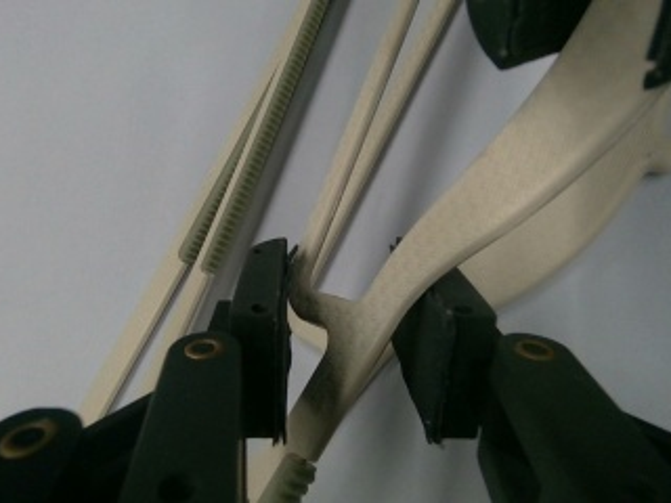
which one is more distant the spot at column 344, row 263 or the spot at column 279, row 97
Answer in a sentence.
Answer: The spot at column 279, row 97 is the farther one.
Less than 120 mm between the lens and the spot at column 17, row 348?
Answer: No
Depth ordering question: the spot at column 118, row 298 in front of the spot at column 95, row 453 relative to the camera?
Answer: No
